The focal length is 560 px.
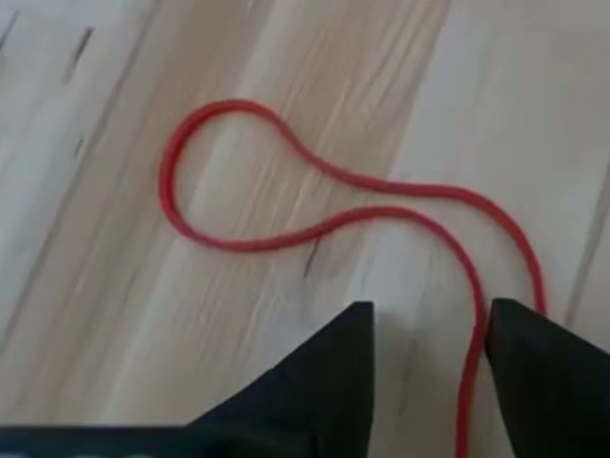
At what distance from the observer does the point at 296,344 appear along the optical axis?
10.5 cm

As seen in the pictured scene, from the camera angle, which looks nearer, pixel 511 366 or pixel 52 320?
pixel 511 366

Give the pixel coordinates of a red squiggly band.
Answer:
(274,233)

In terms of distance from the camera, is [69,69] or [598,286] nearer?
[598,286]

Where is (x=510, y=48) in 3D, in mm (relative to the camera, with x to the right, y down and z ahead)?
(41, -36, 105)

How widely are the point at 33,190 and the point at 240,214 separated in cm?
5.1

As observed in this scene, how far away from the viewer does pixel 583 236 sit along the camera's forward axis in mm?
92

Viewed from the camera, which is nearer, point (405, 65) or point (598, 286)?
point (598, 286)

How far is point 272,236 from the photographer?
4.40 inches

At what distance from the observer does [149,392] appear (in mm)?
112

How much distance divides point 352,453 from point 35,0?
0.443 feet

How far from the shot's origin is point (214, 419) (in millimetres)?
66

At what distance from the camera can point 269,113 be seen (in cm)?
11.8

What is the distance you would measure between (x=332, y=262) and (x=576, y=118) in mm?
54

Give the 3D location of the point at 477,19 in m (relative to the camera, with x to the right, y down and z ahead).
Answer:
(0.035, -0.043, 0.109)

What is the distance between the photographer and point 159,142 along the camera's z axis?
0.126 m

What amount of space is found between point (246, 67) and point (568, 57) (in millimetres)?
67

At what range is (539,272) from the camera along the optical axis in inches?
3.68
